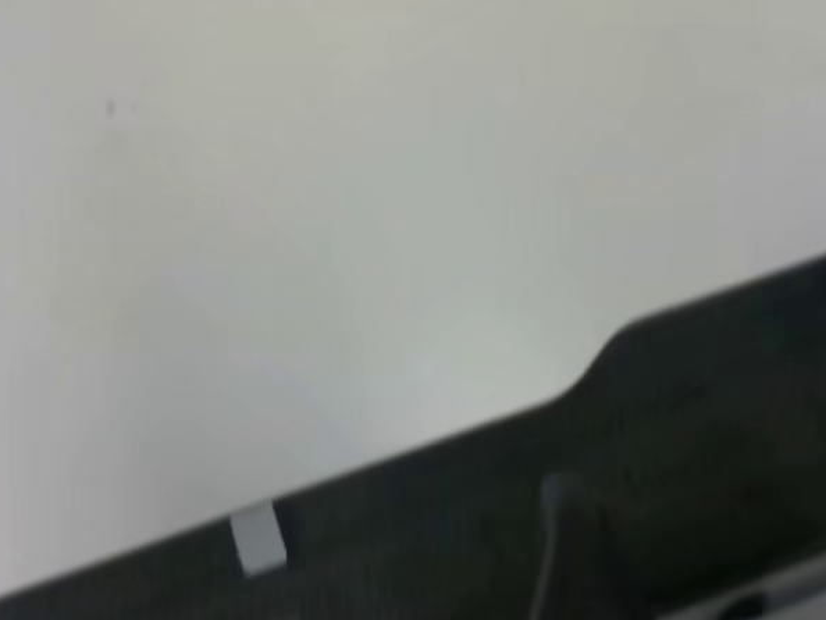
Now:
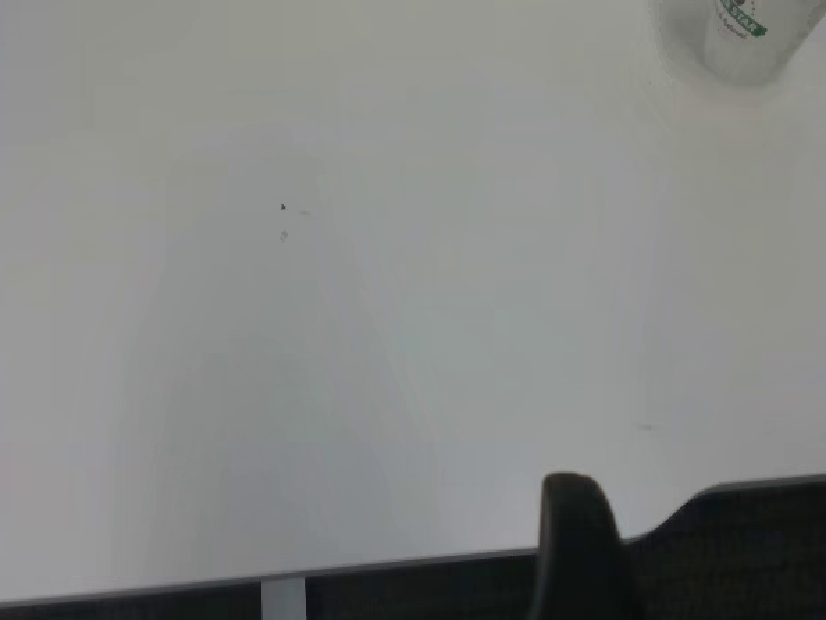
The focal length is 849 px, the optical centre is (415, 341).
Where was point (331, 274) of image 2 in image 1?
[185, 185]
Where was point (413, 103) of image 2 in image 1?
out of view
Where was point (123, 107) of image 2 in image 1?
out of view
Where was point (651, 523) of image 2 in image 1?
[570, 378]
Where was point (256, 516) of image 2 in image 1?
[169, 465]
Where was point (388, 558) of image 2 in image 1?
[316, 475]
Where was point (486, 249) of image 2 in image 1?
[348, 122]
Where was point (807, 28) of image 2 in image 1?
out of view
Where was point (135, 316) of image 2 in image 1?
out of view
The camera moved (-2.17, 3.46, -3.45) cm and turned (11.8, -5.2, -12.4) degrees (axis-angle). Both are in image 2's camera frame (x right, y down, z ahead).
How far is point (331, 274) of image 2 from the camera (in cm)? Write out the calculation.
In image 1: (185, 185)
Lens distortion: small
Corrected for the turn = (185, 185) rotated by (-11.8, 5.2, 12.4) degrees = (288, 326)
Parallax in y = 326 − 274 = 52 px
Pixels from centre = 326 − 341 = -15 px
Depth = (focal length × move down − pixels from centre × move ahead) ÷ parallax = (849 × 3.46 − (-15) × (-3.45)) ÷ 52 = (2937.54 − 51.75) ÷ 52 = 2885.79 ÷ 52 = 55.5 cm
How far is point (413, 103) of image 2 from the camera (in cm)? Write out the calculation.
In image 1: out of view, so can't triangulate
Depth by eye ≈ 60.5 cm
